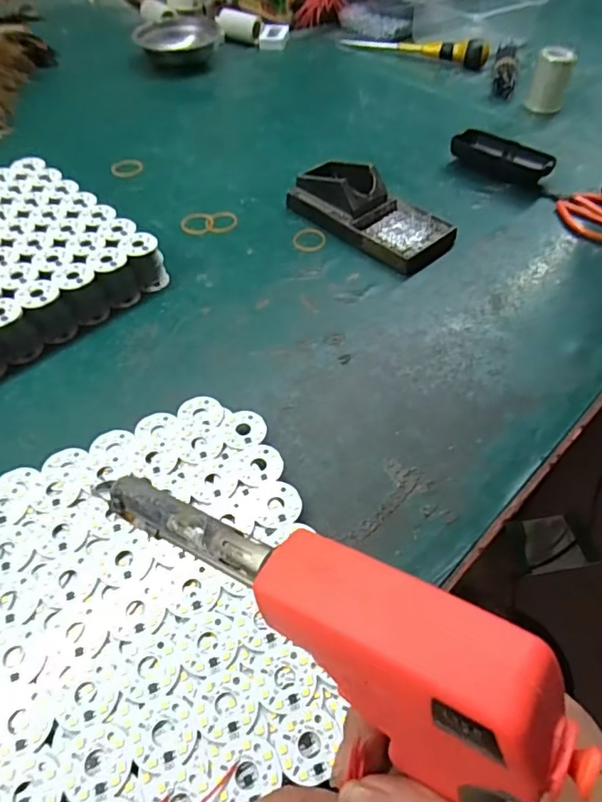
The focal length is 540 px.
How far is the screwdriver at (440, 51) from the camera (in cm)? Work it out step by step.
Opposite edges: (343, 45), (489, 45)
Physical size parallel to the image plane ≈ 22.6 cm
Apparent size = 489 - 343 = 146 px
Depth = focal length · physical size / apparent size = 540 · 22.6 / 146 = 83.6 cm
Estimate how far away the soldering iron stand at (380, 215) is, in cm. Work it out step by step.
Opposite edges: (303, 172), (444, 254)
Physical size parallel to the image plane ≈ 16.1 cm
Apparent size = √((444 - 303)² + (254 - 172)²) = 163 px
Depth = focal length · physical size / apparent size = 540 · 16.1 / 163 = 53.3 cm
